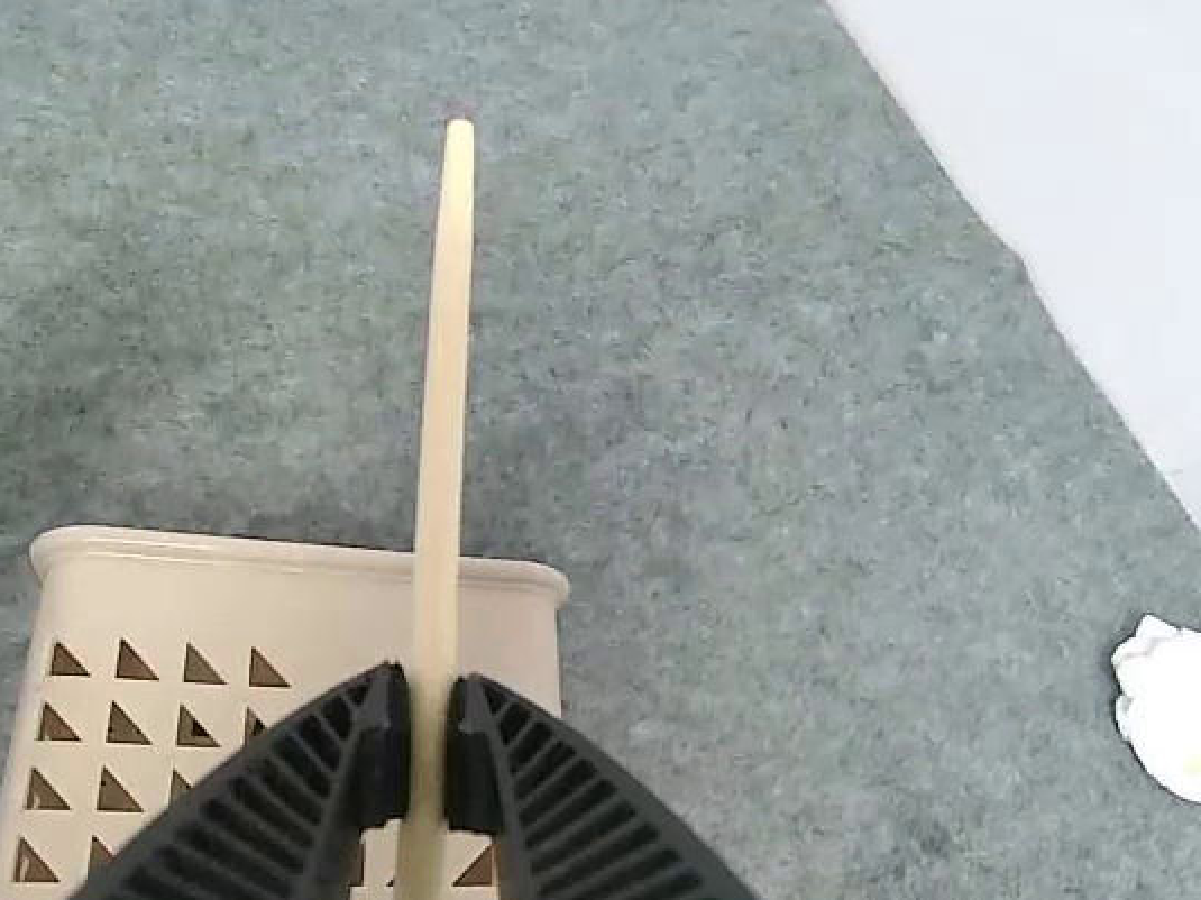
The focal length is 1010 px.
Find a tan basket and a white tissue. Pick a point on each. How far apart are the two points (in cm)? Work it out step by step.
Tan basket: at (176, 640), depth ≈ 24.3 cm
White tissue: at (1159, 663), depth ≈ 38.9 cm
Offset across the image ≈ 33.0 cm
Depth offset = 38.9 - 24.3 = 14.6 cm
Total distance = sqrt(offset across the image^2 + depth offset^2) = sqrt(33.0^2 + 14.6^2) = 36.1 cm
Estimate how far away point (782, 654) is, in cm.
36.5
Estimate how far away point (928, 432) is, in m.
0.420
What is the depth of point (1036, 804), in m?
0.365
